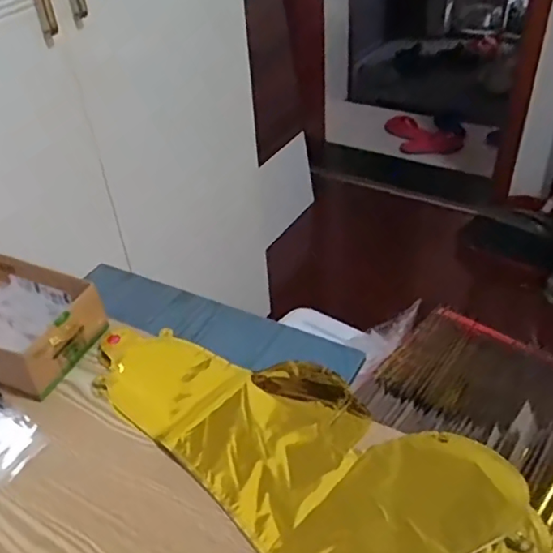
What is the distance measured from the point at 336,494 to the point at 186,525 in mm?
133

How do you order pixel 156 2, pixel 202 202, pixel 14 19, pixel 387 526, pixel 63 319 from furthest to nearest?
pixel 202 202, pixel 156 2, pixel 14 19, pixel 63 319, pixel 387 526

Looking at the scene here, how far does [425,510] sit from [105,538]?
0.27m

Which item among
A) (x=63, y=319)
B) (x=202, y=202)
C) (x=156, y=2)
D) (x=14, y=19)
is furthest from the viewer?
(x=202, y=202)

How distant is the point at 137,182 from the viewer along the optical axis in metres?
1.71

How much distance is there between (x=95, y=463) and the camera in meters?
0.55

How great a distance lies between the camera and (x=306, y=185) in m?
2.53

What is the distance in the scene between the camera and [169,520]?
49.8 centimetres

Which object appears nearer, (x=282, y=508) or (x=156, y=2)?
(x=282, y=508)

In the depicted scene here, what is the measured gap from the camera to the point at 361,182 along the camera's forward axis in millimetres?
2407

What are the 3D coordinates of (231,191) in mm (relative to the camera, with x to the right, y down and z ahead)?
(-128, -238, 1678)

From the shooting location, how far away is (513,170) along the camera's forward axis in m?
2.15

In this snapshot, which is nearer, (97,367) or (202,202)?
(97,367)

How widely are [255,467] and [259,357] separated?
0.595 ft

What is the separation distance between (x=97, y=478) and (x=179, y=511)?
90 millimetres

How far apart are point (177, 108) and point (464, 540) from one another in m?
1.35

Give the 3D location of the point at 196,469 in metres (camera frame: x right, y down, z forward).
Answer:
(-0.074, 0.177, 0.532)

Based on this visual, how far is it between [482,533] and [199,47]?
1.29 meters

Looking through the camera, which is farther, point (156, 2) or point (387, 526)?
point (156, 2)

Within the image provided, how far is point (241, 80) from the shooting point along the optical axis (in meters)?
1.46

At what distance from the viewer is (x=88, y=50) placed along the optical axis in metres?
1.54

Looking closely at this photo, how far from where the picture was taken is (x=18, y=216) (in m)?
0.95

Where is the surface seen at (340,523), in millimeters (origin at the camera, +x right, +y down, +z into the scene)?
(53, 204, 482)
